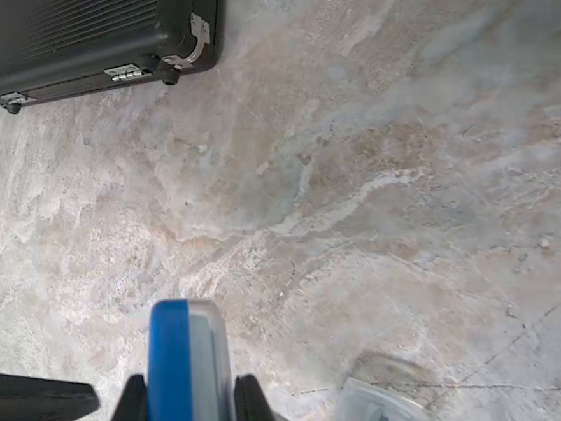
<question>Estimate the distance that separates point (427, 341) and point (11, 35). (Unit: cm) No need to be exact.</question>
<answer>39 centimetres</answer>
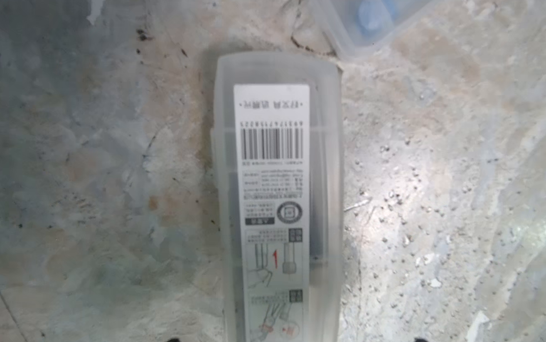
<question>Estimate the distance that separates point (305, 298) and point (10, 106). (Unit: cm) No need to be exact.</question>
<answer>12 centimetres</answer>
